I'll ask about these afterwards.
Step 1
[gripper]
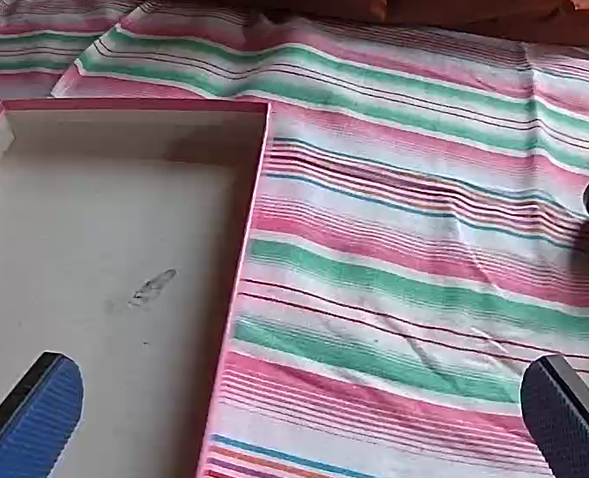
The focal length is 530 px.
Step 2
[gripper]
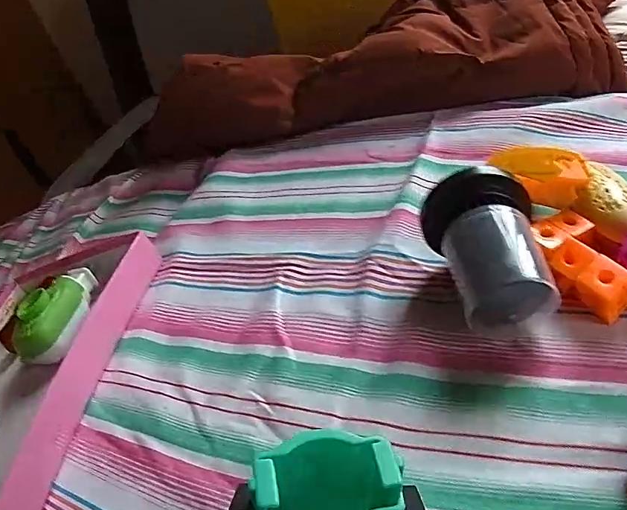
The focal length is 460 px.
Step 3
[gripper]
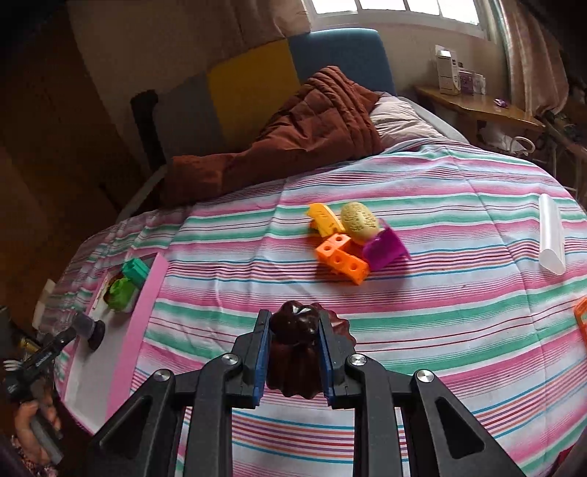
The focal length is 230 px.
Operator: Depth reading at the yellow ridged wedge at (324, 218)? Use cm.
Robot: About 27.5cm.
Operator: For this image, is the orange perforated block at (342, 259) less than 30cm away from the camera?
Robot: Yes.
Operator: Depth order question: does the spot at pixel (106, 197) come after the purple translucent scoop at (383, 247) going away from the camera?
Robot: Yes.
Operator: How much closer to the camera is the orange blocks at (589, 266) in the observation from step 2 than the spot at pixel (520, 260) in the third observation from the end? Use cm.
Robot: 8.0cm.
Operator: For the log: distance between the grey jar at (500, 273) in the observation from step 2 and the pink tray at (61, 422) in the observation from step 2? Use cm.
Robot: About 23.3cm.
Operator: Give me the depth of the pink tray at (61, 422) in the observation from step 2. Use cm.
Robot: About 21.3cm.
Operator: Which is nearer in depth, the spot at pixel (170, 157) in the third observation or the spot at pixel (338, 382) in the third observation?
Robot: The spot at pixel (338, 382) in the third observation.
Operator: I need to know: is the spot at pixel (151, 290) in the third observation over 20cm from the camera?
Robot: Yes.
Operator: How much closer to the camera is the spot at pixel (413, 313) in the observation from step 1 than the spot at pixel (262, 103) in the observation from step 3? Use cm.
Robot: 51.1cm.
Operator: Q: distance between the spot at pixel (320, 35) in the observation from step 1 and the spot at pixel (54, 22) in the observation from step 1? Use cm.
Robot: About 26.4cm.
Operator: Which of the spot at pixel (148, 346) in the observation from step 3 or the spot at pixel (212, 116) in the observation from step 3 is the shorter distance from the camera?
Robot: The spot at pixel (148, 346) in the observation from step 3.
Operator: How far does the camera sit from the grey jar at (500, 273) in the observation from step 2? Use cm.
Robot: About 17.1cm.
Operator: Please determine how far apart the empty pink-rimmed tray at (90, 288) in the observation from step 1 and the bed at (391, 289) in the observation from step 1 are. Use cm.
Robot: About 14.6cm.
